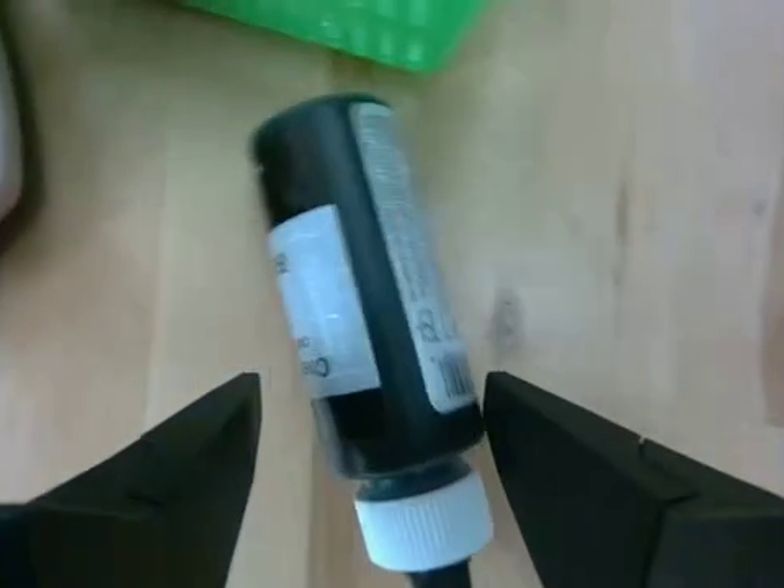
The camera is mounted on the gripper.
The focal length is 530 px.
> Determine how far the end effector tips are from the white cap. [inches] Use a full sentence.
The distance from the fingertips to the white cap is 1 inch.
